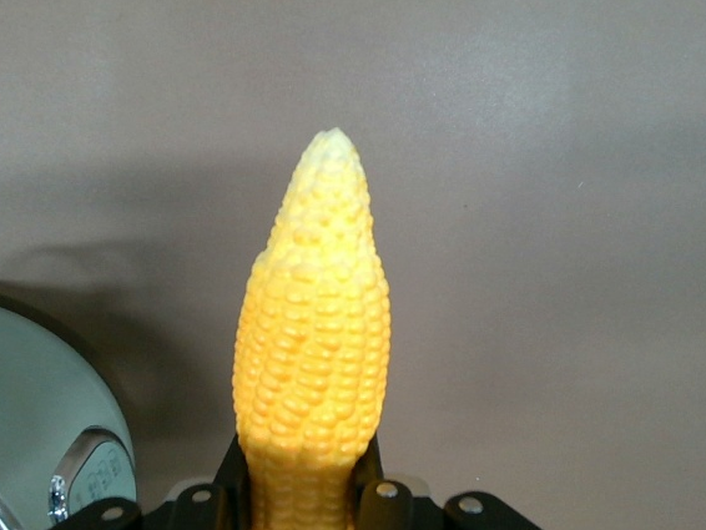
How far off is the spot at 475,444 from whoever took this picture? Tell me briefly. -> Maybe 14.9 inches.
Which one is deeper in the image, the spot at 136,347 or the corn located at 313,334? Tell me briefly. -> It would be the spot at 136,347.
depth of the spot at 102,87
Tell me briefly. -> I'd say 11.7 inches.
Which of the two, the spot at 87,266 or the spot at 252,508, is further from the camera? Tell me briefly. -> It would be the spot at 87,266.
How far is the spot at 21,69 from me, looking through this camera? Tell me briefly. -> I'd estimate 11.5 inches.
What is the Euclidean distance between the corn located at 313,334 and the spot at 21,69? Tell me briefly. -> 11.6 inches
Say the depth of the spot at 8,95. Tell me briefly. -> The depth is 11.6 inches.
